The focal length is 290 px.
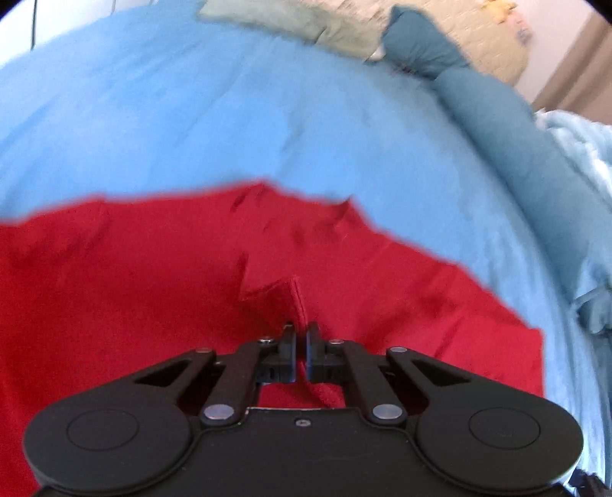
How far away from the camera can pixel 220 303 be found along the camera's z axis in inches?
6.56

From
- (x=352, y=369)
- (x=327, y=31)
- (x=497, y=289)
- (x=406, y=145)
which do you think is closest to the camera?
(x=352, y=369)

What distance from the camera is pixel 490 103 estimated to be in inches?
21.67

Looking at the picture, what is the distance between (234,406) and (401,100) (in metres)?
0.705

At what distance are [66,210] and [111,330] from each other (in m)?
0.105

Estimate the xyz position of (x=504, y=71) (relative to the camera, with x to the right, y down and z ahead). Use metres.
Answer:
(1.010, -0.997, 0.926)

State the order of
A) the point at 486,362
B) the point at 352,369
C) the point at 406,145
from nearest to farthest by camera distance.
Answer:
1. the point at 352,369
2. the point at 486,362
3. the point at 406,145

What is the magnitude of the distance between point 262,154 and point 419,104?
22.16 inches

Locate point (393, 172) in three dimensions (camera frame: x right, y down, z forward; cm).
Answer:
(11.1, -12.0, 34.0)

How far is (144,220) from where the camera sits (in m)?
0.174

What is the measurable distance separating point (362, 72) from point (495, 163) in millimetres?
403

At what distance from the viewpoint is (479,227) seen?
354 millimetres

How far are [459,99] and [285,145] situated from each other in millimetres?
704

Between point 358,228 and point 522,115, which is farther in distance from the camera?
point 522,115

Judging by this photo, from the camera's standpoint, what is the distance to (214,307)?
0.538 feet

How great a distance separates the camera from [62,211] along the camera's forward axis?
0.151 meters

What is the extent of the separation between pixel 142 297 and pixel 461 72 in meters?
1.039

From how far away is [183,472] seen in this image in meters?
0.040

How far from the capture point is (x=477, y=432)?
0.047 meters

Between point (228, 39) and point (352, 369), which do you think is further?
point (228, 39)

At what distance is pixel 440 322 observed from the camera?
0.214 meters

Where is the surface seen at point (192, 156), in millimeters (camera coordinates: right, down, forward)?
(-102, -100, 229)

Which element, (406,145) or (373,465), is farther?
(406,145)
